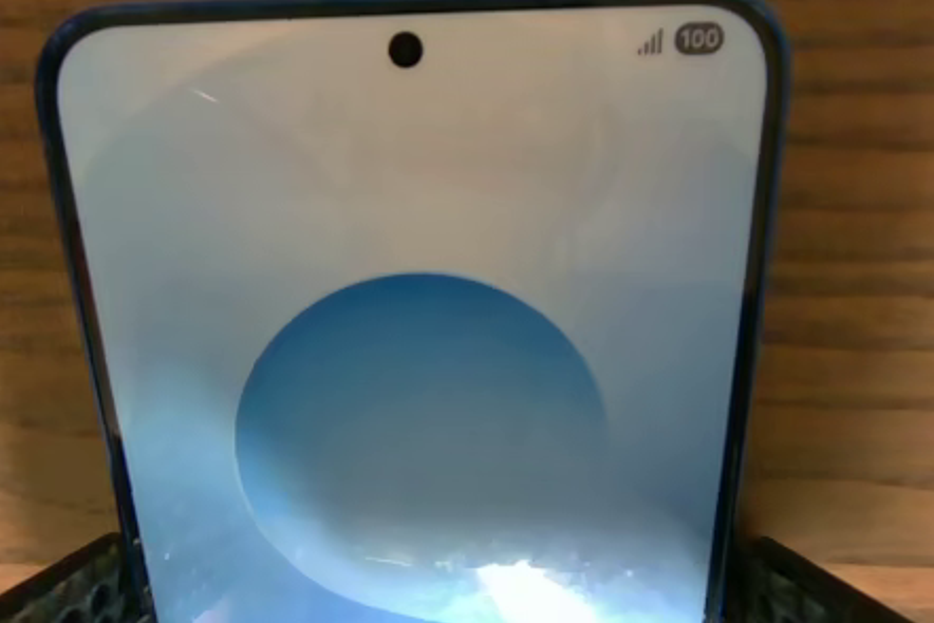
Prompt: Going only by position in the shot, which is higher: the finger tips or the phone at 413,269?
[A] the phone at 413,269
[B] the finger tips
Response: [A]

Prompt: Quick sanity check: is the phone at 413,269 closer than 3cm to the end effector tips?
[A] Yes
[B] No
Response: [B]

